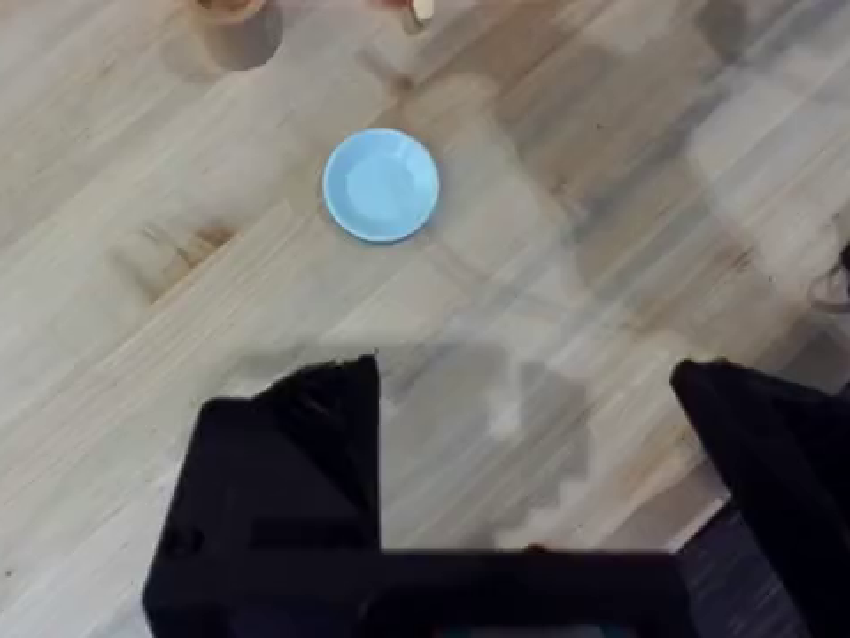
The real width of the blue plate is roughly 0.08 m.
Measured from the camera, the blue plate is 0.45 m away.
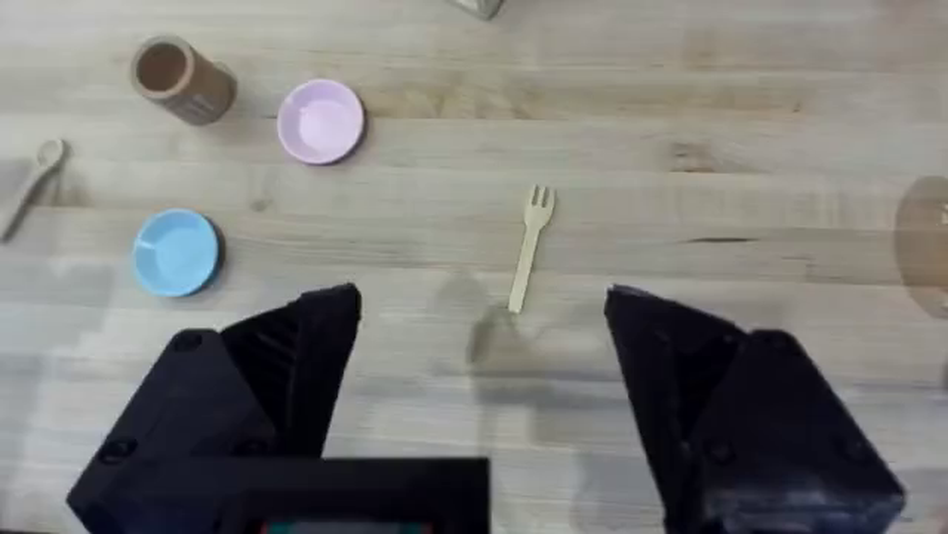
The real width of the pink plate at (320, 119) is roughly 0.08 m.
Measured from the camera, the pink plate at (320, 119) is 0.49 m away.
